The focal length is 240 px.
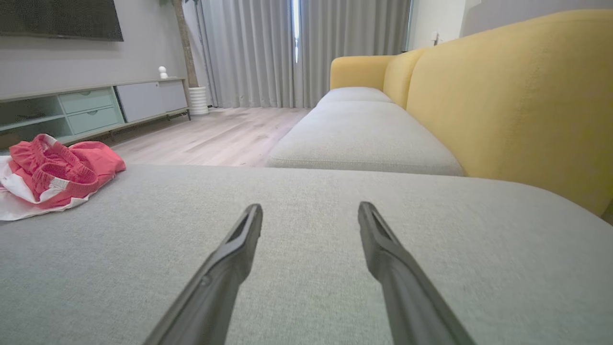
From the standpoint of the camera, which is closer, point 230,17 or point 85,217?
point 85,217

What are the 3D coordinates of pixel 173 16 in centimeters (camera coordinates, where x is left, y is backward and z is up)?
(169.9, -290.9, 223.6)

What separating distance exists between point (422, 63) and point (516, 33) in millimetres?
798

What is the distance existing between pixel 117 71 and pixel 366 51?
2934mm

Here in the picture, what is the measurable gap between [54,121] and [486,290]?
2.535m

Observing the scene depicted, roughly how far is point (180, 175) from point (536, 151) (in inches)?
29.37

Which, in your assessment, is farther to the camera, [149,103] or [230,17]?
[230,17]

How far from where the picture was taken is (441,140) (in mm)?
831

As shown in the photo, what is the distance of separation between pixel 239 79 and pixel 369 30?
1.985 metres

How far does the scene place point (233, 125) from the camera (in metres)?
2.620

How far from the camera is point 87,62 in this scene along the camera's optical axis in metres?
2.010

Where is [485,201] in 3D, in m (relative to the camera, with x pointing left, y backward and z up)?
(-0.269, -0.351, -0.015)

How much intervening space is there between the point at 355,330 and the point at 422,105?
1202 mm

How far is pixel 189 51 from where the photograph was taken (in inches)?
115.30

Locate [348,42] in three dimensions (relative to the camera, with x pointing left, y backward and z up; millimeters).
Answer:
(-561, -3176, 2026)

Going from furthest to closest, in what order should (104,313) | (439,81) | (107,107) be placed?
(107,107), (439,81), (104,313)

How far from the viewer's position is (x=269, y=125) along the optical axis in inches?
101.82

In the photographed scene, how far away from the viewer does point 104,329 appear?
0.626ft

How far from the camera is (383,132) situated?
76.4cm

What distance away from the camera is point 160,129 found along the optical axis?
2.509 metres

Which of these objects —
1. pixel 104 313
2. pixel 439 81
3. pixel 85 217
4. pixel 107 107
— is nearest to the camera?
pixel 104 313

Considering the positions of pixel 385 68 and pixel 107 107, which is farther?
pixel 385 68

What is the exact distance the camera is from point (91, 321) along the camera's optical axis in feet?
0.645
